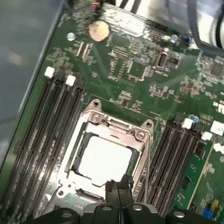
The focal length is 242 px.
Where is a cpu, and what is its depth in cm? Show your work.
Position in the image: (102, 159)
Edges: (83, 155), (125, 171)
Apparent span = √((125 − 83)² + (171 − 155)²) = 45 px
Real span ≈ 4.4 cm
Depth = focal length × real span / apparent span = 242 × 4.4 / 45 = 23.7 cm
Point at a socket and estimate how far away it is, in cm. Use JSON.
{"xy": [110, 124], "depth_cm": 23.2}
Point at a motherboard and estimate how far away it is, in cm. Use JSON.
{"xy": [152, 86], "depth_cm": 23.9}
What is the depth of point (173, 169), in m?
0.236
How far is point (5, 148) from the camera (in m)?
0.233
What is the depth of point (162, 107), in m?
0.240
